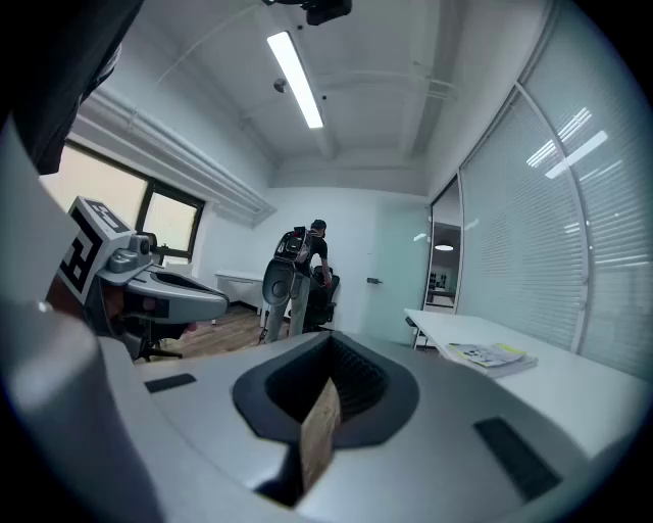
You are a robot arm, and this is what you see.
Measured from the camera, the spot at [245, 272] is 2425 mm away.
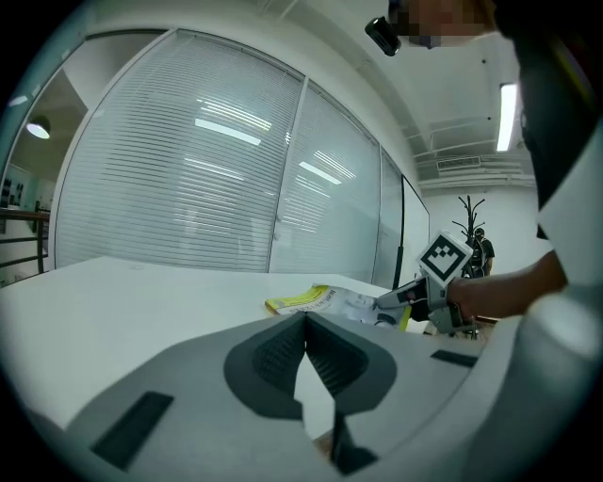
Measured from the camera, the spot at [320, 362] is 82 mm away.
